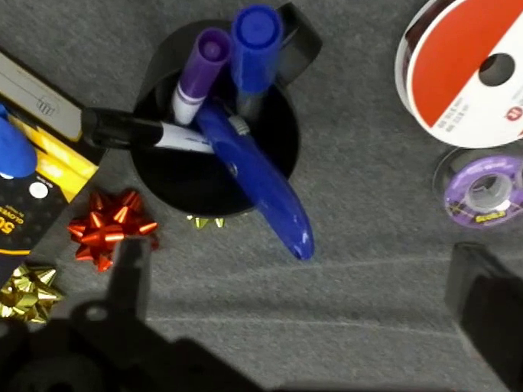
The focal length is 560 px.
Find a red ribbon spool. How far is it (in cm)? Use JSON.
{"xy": [499, 66], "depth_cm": 32.4}
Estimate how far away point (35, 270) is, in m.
0.435
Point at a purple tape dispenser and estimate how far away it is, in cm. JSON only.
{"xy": [499, 188], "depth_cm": 36.8}
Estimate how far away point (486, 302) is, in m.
0.141
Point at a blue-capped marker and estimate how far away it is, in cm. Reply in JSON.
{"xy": [257, 50], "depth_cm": 17.3}
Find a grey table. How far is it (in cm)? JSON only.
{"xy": [322, 336], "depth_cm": 47.1}
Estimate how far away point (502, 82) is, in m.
0.327
